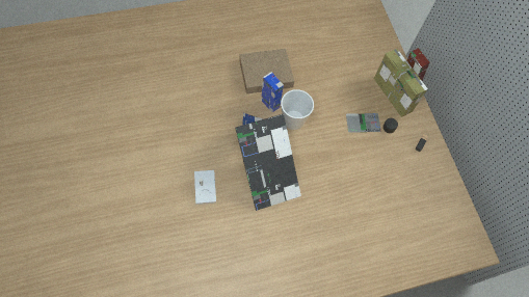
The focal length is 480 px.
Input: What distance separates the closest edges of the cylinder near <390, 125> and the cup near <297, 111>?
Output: 197 millimetres.
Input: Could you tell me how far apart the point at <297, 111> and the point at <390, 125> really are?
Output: 237 millimetres.
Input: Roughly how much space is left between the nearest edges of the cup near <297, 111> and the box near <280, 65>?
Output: 62 millimetres.
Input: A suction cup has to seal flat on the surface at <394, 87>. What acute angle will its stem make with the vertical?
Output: 90 degrees.
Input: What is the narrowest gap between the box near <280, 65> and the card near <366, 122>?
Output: 156 millimetres.
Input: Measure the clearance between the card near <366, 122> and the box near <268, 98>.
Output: 173 millimetres.
